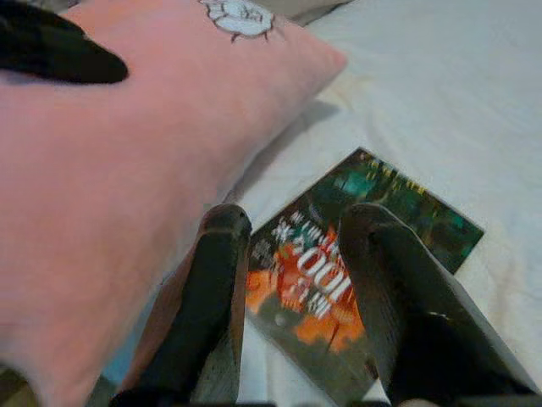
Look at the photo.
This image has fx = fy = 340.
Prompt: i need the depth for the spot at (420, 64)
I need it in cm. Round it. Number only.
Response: 51

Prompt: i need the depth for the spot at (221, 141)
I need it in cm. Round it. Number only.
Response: 27

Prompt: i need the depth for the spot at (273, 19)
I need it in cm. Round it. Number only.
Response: 33

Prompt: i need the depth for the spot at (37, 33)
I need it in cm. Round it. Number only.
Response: 20

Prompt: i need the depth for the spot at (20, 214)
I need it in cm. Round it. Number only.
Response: 19

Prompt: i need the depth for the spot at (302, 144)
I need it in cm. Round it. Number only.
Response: 39

